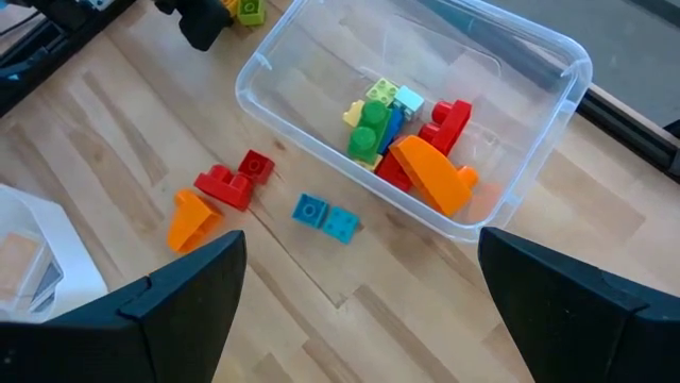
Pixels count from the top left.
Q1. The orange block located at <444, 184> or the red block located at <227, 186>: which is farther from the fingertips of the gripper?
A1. the red block

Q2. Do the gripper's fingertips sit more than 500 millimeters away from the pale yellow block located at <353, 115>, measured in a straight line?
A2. no

